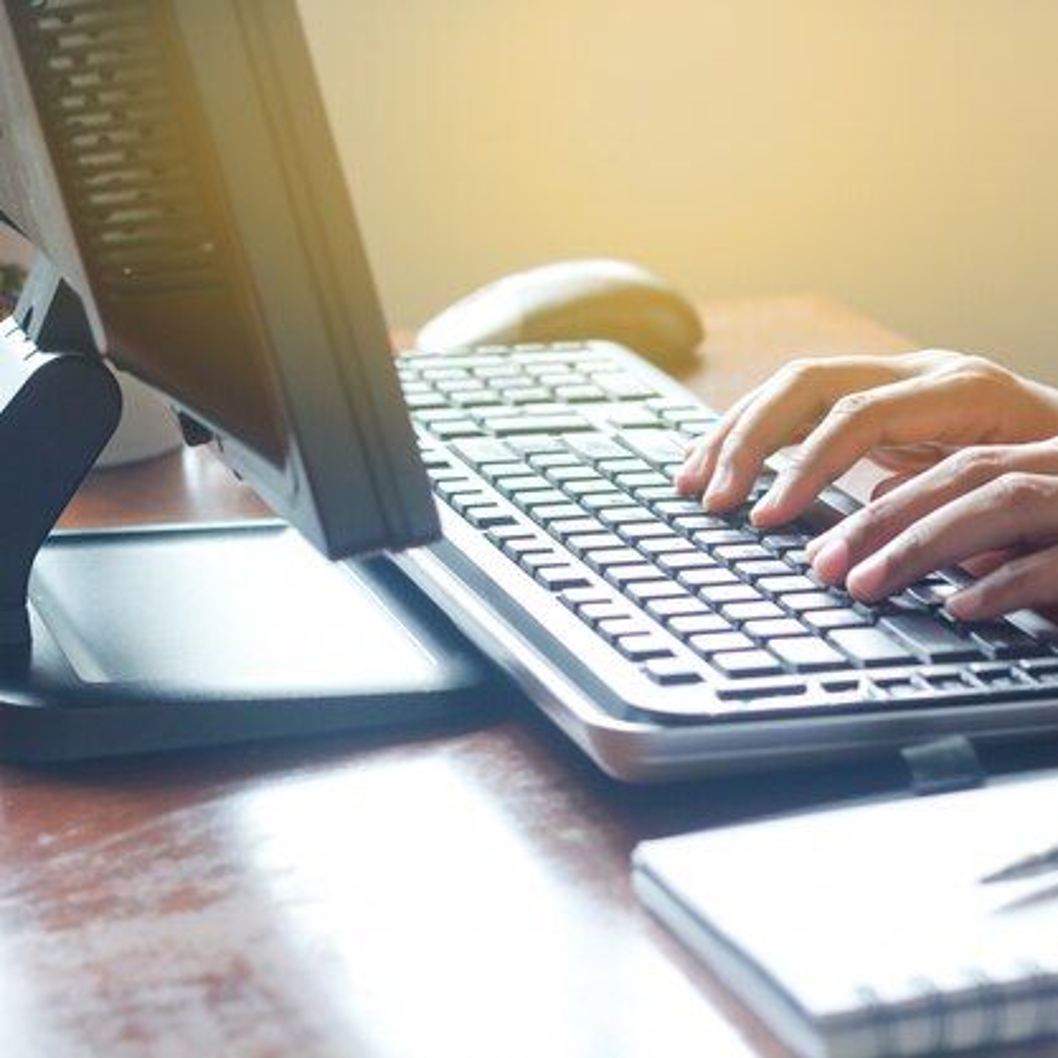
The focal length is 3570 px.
Operator: Need to know how much deeper the computer mouse located at <574, 313> is than the keyboard located at <693, 587>.
Options: 25.5cm | 45.0cm
Robot: 45.0cm
Operator: What distance is the surface at <648, 747> from the camera at?
Options: 144.5cm | 87.5cm
Robot: 87.5cm
Operator: Tell me the distance from the camera to the surface at <747, 757>.
Options: 31.1cm | 88.1cm | 52.3cm
Robot: 88.1cm
Operator: Depth of the surface at <899, 87> from the viewer?
Options: 102.3cm | 192.9cm
Robot: 192.9cm
Operator: Next, the distance between the keyboard located at <693, 587> and the computer mouse located at <574, 313>.
Options: 28.7cm | 75.5cm | 46.5cm
Robot: 46.5cm
Operator: Give me the range from the camera to the surface at <128, 488>.
Options: 79.8cm | 122.7cm
Robot: 122.7cm
